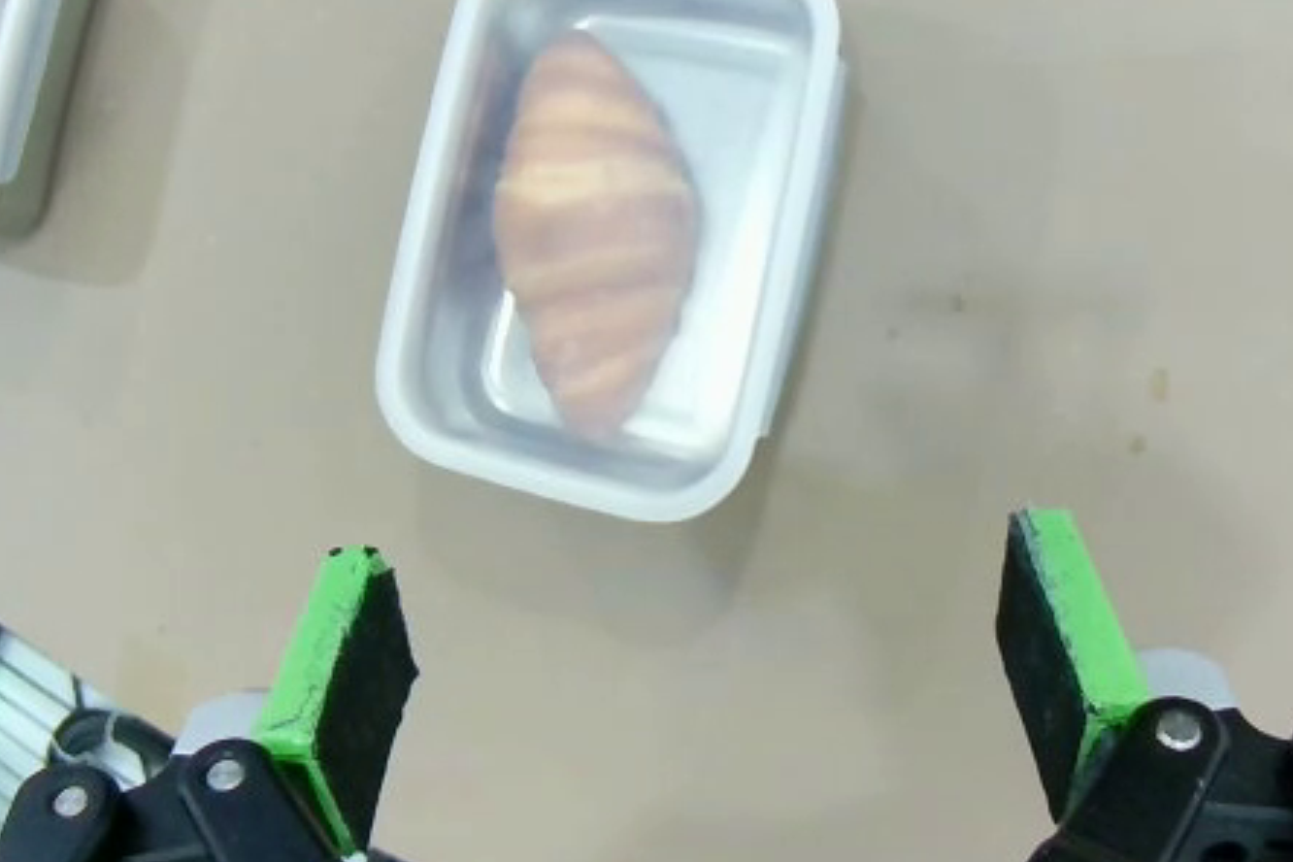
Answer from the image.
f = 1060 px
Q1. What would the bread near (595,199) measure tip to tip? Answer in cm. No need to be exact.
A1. 12 centimeters

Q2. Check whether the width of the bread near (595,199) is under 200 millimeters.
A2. yes

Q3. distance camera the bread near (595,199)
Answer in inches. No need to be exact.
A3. 14 inches

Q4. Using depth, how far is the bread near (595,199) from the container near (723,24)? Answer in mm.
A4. 86 millimeters

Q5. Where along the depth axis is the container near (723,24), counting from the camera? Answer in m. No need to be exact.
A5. 0.39 meters

